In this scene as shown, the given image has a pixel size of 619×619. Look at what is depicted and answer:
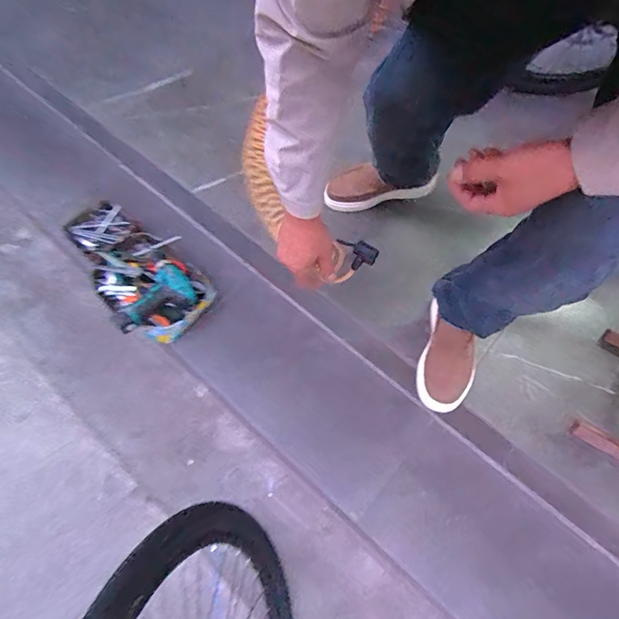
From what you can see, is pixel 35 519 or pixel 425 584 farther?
pixel 35 519

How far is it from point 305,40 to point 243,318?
812 mm

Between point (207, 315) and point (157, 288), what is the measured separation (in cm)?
14.7

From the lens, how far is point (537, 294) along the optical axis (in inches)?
21.05

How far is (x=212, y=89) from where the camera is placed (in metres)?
1.38

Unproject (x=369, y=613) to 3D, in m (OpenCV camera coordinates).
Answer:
(0.132, 0.674, 0.934)

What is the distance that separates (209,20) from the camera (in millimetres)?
1572

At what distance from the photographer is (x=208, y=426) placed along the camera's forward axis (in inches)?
44.67

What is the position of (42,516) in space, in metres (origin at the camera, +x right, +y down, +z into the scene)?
(-0.629, 0.487, 0.994)

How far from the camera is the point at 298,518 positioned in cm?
102.7

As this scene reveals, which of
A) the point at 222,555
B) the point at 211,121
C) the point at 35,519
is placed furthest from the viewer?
the point at 211,121

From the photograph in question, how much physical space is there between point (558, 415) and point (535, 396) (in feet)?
0.17

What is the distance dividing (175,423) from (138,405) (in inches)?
4.51

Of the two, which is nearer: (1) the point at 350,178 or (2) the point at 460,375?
(2) the point at 460,375

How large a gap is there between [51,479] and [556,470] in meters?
1.14

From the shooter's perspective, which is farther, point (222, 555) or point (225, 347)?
point (225, 347)

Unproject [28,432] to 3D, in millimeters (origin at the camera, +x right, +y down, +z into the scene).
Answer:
(-728, 318, 1093)

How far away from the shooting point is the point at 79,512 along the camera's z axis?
99.4 centimetres

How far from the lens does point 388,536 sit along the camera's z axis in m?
0.88

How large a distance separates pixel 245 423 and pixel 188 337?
28.1 centimetres

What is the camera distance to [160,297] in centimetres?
102.6

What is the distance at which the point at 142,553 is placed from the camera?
58.0 centimetres

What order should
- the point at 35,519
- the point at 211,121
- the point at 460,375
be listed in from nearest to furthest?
1. the point at 460,375
2. the point at 35,519
3. the point at 211,121
